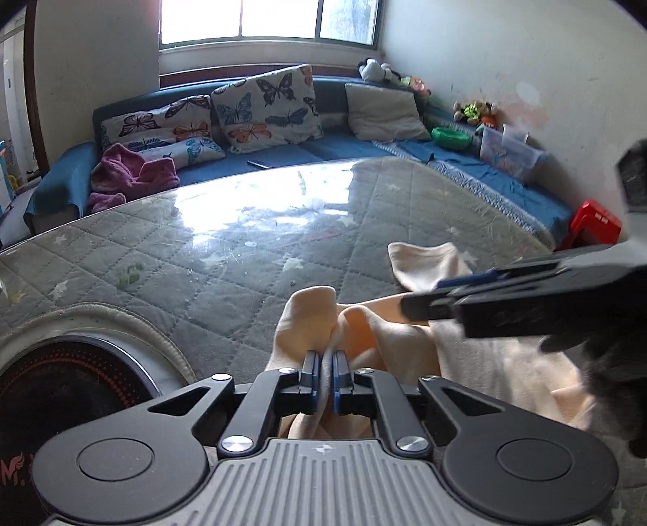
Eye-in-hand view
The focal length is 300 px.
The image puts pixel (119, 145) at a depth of 38.3 in.
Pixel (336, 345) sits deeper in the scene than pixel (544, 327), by 2.4 in.
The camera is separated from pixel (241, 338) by 8.0 in.
